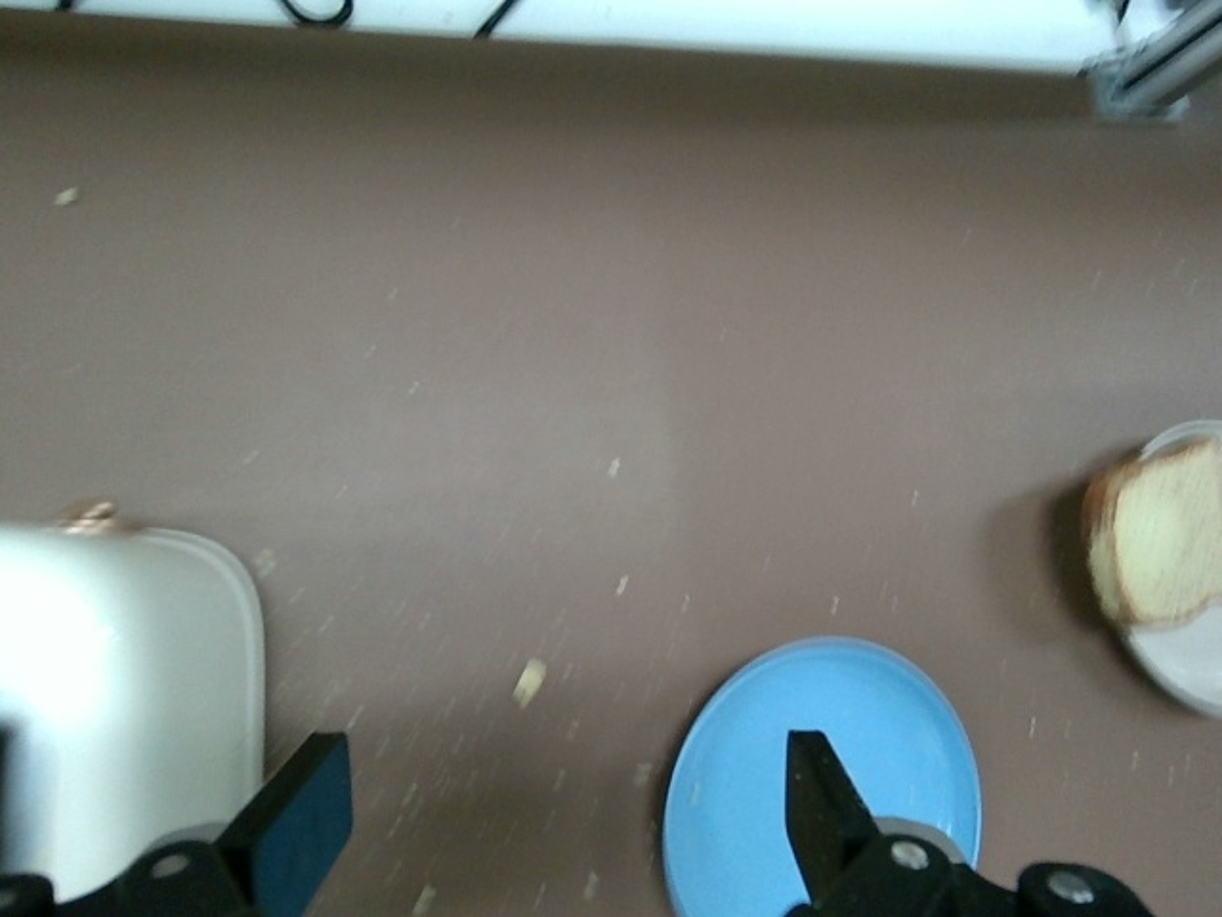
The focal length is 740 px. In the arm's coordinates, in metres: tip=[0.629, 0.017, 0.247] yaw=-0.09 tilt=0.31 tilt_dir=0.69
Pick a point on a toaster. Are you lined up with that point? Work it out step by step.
Toaster: pixel (115, 709)
Spot straight below the gripper: (498, 637)
Offset right in the image: about -0.130 m
Offset up in the image: about -0.004 m
Image right, in the arm's axes = (cos(yaw), sin(yaw)) = (cos(-0.09), sin(-0.09)) = (0.996, -0.090)
Image up, in the arm's axes = (-sin(yaw), cos(yaw)) = (0.090, 0.996)
Move = offset right * image right + offset up * image up = -0.130 * (0.996, -0.090) + (-0.004) * (0.090, 0.996) = (-0.130, 0.008) m
New position = tip + move = (0.629, 0.017) + (-0.130, 0.008) = (0.499, 0.025) m
Length of the move = sqrt((-0.130)^2 + 0.008^2) = 0.130 m
Lined up (within 0.02 m)? 0.130 >= 0.02, so no
